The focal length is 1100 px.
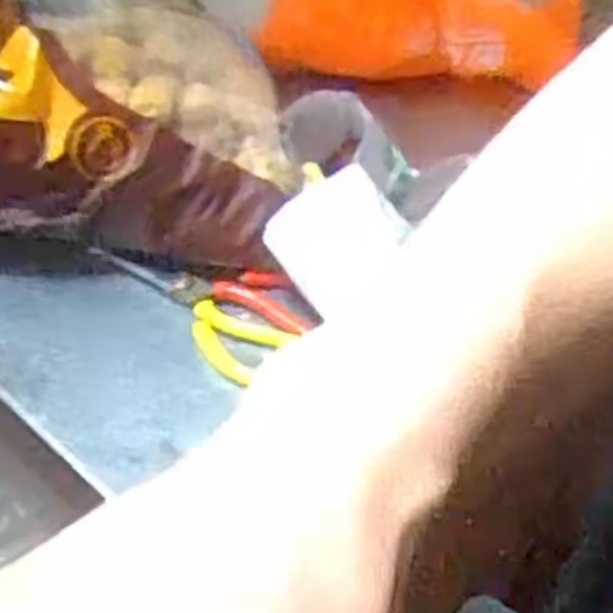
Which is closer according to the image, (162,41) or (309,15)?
(162,41)

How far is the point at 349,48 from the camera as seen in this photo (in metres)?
0.897

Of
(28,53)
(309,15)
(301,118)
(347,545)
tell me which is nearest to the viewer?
(347,545)

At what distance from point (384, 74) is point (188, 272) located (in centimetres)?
29.1

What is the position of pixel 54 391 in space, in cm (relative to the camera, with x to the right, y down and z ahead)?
(-15.5, 5.2, 67.4)

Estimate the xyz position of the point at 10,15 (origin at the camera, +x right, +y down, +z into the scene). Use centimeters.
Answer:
(-18.3, -17.9, 68.8)

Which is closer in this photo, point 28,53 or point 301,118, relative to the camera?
point 28,53

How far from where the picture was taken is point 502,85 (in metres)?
0.947

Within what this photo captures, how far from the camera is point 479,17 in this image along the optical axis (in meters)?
0.872

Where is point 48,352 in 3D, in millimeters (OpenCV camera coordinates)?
(-163, 29, 692)

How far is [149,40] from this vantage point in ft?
2.343

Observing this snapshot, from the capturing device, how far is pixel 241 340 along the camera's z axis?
71.1 centimetres

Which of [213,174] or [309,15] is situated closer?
[213,174]

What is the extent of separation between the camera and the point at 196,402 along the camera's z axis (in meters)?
0.665

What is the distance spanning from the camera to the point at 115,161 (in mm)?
688

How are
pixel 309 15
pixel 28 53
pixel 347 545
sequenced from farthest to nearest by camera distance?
pixel 309 15 → pixel 28 53 → pixel 347 545

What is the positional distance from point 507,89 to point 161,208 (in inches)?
14.72

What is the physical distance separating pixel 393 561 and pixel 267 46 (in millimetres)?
728

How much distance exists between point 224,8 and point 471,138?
0.819 ft

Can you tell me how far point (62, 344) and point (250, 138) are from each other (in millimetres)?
184

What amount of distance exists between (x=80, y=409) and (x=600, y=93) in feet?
1.343

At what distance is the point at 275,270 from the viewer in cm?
74.0

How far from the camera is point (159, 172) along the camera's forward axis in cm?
69.7
